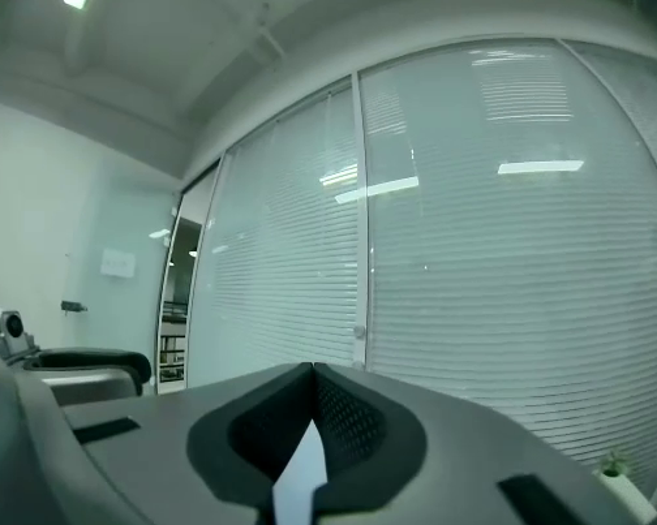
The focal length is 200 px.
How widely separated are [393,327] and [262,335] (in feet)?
1.574

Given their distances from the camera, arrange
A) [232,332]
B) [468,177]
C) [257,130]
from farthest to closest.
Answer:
[257,130] → [232,332] → [468,177]

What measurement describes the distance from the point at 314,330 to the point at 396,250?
0.347m

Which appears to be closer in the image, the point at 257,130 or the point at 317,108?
the point at 317,108

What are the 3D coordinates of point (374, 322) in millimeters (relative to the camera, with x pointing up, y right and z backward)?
(-165, 129, -524)

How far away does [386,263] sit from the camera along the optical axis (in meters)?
0.545

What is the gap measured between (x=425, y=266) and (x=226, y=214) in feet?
3.407

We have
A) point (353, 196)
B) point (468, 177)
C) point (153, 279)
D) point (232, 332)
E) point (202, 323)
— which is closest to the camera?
point (468, 177)

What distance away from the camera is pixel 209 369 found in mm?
817

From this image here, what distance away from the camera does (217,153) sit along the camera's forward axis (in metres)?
1.307

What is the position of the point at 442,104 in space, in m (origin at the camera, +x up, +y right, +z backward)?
(0.539, 0.395, -0.524)

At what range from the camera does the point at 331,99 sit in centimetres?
83.0

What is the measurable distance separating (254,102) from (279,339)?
5.561 feet

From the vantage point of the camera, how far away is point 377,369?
485mm

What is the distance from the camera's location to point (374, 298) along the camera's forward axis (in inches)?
21.26

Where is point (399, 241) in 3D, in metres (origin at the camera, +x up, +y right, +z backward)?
(0.059, 0.200, -0.539)

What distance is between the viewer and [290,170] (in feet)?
2.789

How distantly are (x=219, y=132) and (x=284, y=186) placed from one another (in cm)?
130.1

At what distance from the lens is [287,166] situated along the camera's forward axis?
2.840 feet

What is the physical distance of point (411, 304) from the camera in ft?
1.598

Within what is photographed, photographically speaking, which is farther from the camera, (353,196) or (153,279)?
(153,279)

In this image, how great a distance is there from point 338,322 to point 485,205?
1.706 ft

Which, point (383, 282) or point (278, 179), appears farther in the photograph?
point (278, 179)
